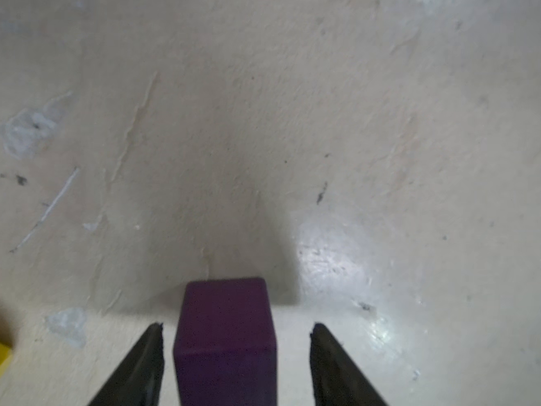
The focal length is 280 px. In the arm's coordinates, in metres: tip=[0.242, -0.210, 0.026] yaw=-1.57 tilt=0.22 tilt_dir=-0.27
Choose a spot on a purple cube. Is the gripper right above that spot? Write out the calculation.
Purple cube: at (226, 350)
Spot straight below the gripper: (238, 335)
Error right in the image ~ -0.004 m
Error up in the image ~ 0.010 m (measured parallel to the ground, though from here the point appears below the landing spot)
Image right, in the arm's axes = (cos(yaw), sin(yaw)) = (cos(-1.57), sin(-1.57)) = (0.001, -1.000)
Image up, in the arm's axes = (-sin(yaw), cos(yaw)) = (1.000, 0.001)
Move = error right * image right + error up * image up = -0.004 * (0.001, -1.000) + 0.010 * (1.000, 0.001) = (0.010, 0.004) m
New position = tip + move = (0.242, -0.210) + (0.010, 0.004) = (0.252, -0.206) m
Length of the move = sqrt(0.010**2 + 0.004**2) = 0.011 m
Lined up (within 0.02 m)? 0.011 < 0.02, so yes
